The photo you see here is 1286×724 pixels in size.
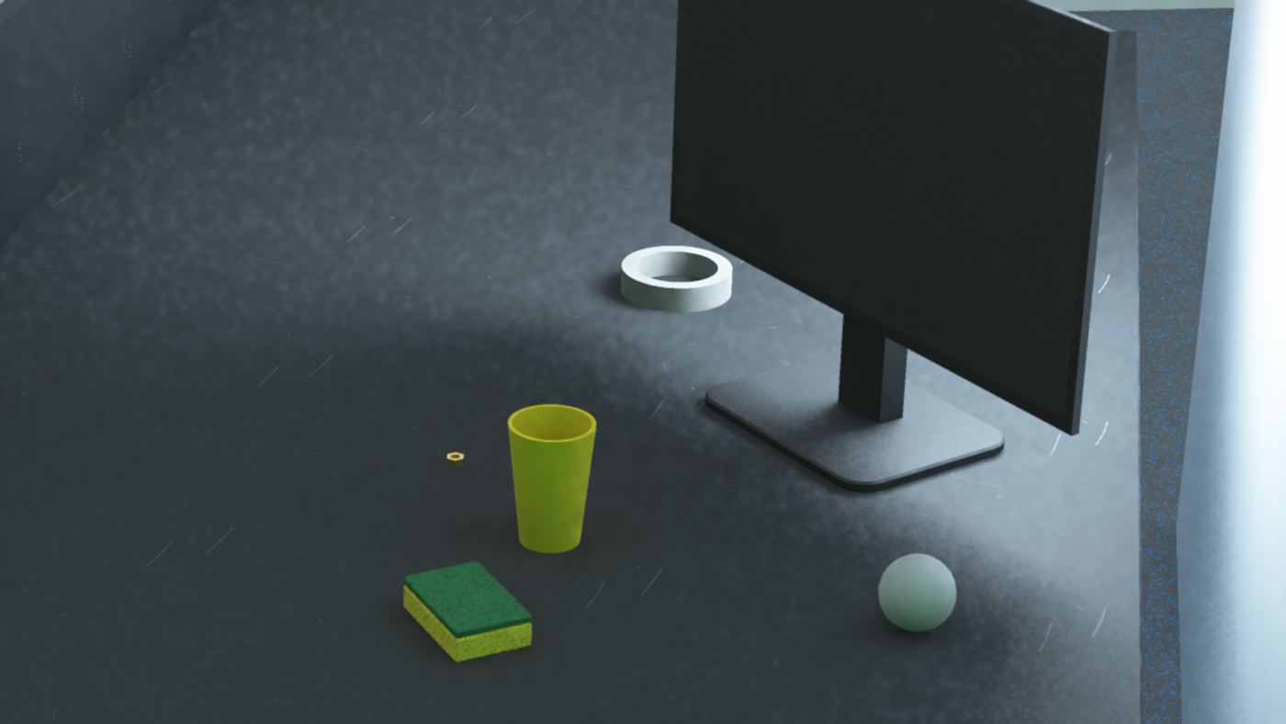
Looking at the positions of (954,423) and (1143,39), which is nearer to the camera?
(954,423)

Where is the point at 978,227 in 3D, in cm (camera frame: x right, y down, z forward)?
(25.9, -10.4, 242.7)

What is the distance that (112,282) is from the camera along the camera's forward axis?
285.4 centimetres

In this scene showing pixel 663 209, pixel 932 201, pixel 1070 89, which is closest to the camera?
pixel 1070 89

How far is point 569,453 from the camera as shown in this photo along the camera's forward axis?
2355 mm

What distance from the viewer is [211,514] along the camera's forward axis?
243.8cm

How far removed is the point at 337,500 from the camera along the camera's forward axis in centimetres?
246.6

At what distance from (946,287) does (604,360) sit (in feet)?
1.234

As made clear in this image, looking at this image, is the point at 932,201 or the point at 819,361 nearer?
the point at 932,201

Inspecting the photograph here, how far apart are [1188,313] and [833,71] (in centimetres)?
208.6

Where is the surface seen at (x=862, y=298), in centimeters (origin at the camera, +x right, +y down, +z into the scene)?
(18.0, -5.2, 256.7)

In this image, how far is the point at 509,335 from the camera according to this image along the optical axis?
9.092ft

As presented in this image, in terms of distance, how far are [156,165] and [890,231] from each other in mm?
921

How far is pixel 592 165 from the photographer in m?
3.168

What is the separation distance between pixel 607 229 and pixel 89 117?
0.557 m

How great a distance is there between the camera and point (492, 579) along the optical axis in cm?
229.9

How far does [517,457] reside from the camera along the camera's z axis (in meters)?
2.368
